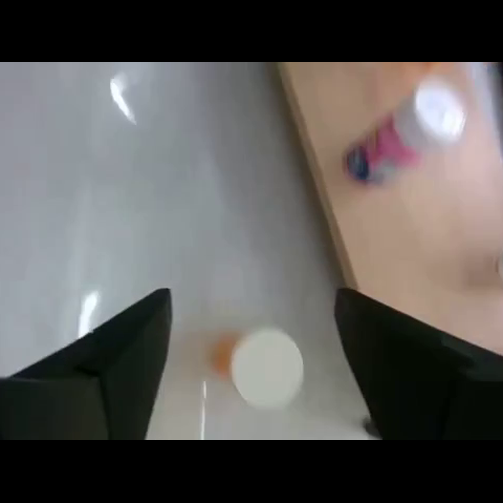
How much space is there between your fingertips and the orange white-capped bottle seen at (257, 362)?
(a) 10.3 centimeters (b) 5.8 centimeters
a
